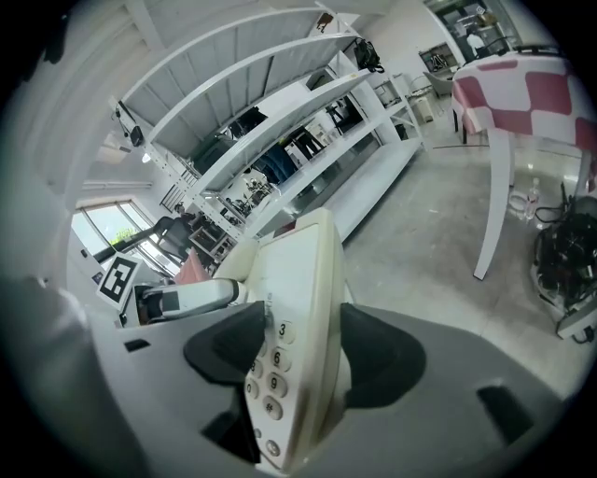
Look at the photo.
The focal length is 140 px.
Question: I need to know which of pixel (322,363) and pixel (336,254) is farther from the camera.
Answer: pixel (336,254)

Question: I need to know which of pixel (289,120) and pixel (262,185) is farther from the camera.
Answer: pixel (262,185)

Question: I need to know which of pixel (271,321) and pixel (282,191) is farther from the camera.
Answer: pixel (282,191)

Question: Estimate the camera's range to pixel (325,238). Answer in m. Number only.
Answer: 0.105

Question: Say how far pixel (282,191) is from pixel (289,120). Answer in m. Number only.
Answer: 0.593

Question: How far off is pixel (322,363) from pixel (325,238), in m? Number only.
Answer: 0.085

